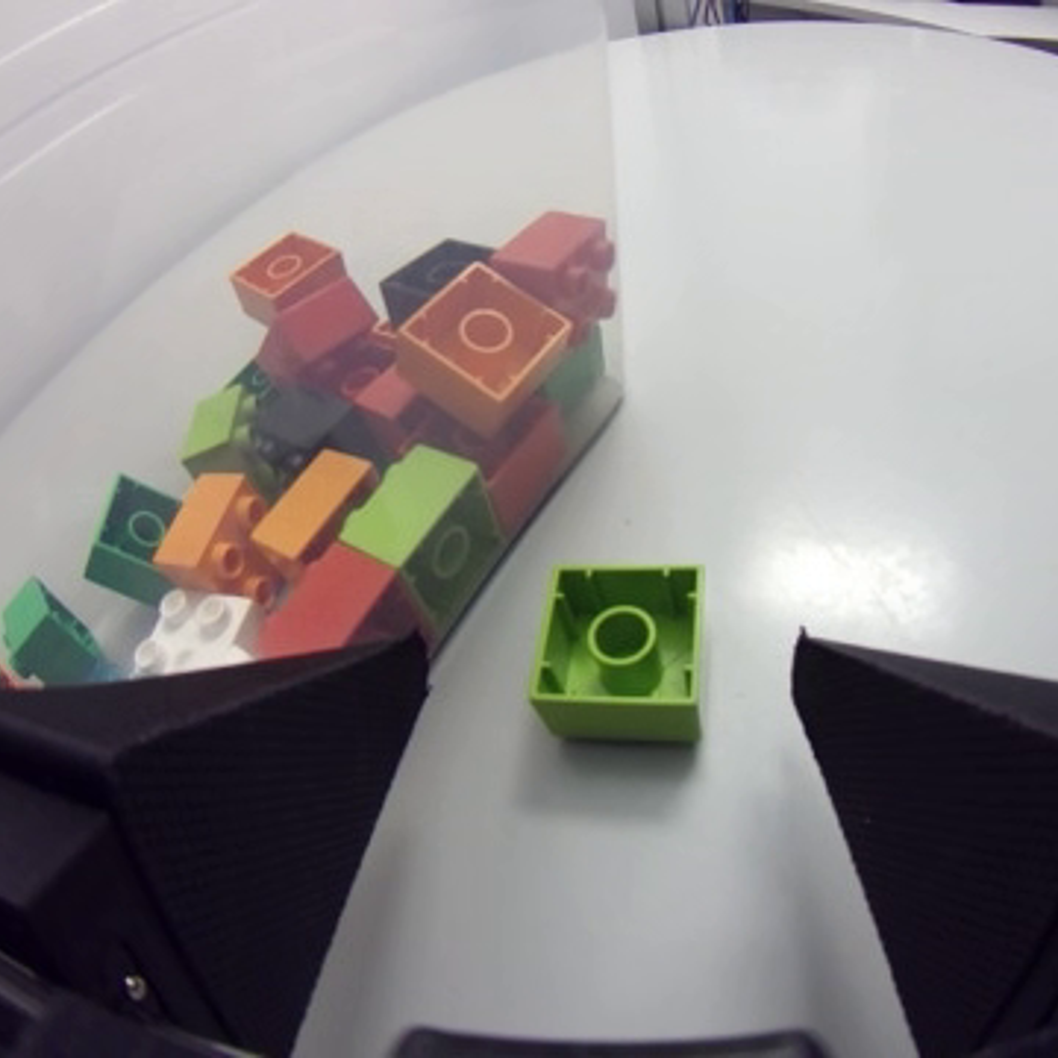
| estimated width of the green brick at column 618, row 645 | 3.2 cm |
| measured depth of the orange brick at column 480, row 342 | 13.6 cm |
